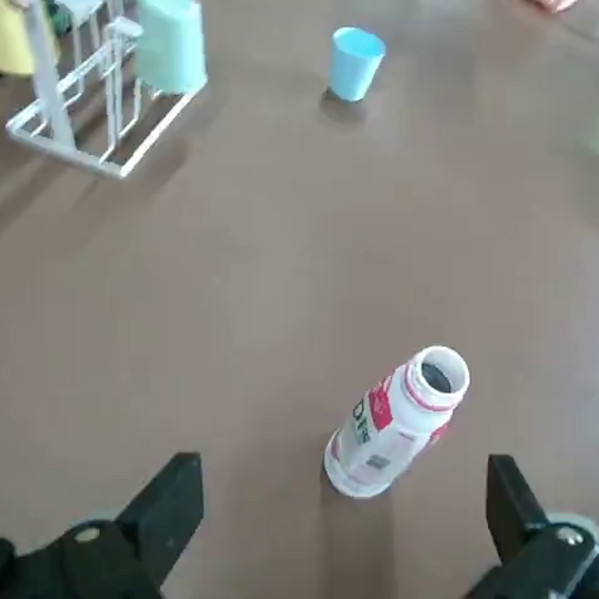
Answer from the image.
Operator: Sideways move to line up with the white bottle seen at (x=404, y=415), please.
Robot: Maybe 2.5 centimetres right.
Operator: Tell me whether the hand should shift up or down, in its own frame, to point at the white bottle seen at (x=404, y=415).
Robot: The gripper should go down.
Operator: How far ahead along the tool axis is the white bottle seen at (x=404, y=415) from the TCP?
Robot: 15.4 centimetres in the pointing direction.
